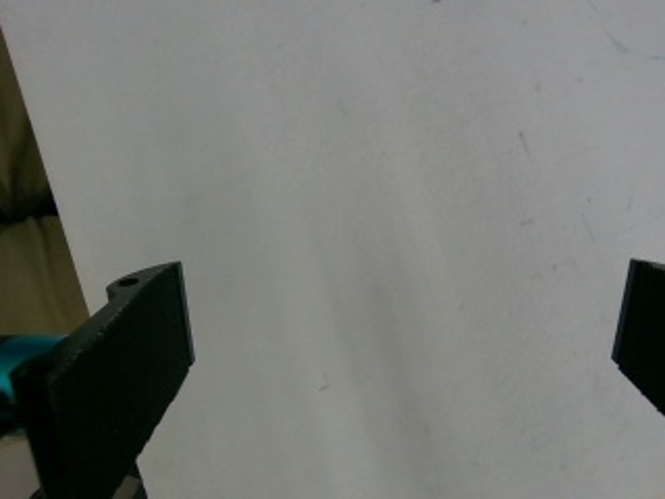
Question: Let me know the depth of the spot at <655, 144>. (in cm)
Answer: The distance between the lens and the spot at <655, 144> is 21.9 cm.

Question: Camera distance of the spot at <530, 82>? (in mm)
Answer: Seen from the camera, the spot at <530, 82> lies at a depth of 227 mm.

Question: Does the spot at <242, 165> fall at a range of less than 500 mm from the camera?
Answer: Yes.

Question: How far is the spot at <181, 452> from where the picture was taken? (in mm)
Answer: The spot at <181, 452> is at a depth of 220 mm.

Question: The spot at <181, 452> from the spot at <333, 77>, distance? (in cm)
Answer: The straight-line distance between the spot at <181, 452> and the spot at <333, 77> is 20.1 cm.

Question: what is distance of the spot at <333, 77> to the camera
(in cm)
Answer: The range from the camera to the spot at <333, 77> is 23.6 cm.

